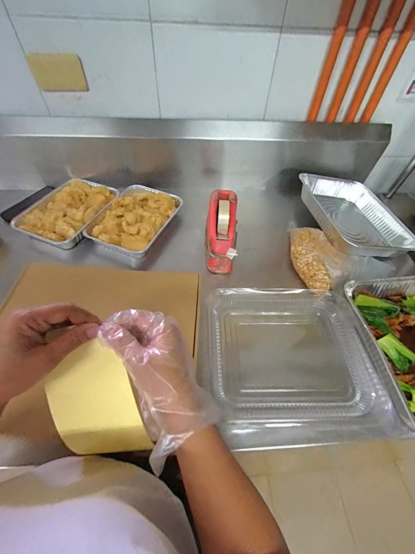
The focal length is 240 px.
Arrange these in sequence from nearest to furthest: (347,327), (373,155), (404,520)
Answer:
(347,327) → (373,155) → (404,520)

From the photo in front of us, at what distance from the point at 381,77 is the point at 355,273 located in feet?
1.793

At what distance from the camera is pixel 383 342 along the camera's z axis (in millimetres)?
468

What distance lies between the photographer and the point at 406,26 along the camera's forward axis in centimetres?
57.9

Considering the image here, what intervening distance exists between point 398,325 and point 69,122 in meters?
1.000

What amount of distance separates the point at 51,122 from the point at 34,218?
292 millimetres

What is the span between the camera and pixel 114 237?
23.99 inches

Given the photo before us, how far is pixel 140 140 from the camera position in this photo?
748mm

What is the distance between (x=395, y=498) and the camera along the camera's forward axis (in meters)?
1.076

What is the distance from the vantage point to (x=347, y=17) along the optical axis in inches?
21.95

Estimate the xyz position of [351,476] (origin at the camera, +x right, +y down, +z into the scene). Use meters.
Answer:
(0.643, 0.891, 1.091)

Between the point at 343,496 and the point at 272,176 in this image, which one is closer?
the point at 272,176

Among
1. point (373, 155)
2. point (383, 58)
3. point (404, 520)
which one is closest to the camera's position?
point (383, 58)

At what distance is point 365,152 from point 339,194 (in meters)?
0.154

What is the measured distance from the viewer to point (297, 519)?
1.019 m

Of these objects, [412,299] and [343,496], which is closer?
[412,299]

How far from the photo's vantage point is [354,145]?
800 mm

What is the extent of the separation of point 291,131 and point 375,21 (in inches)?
10.40

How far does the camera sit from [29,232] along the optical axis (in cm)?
61.9

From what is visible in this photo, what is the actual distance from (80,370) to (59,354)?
0.039 meters

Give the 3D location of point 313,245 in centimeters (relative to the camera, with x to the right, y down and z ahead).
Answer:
(26.5, -7.8, 60.8)

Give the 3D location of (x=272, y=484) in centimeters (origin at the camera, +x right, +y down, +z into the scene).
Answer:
(28.8, 91.8, 107.9)
